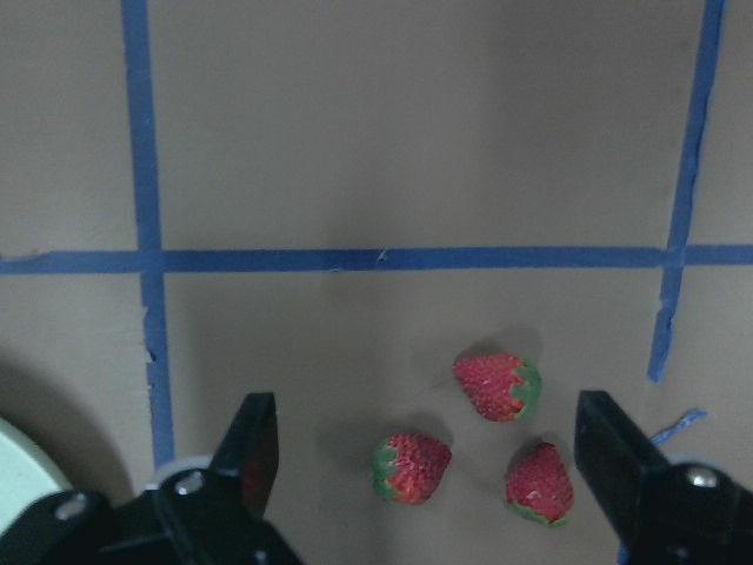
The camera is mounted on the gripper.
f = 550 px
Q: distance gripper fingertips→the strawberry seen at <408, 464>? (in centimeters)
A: 9.4
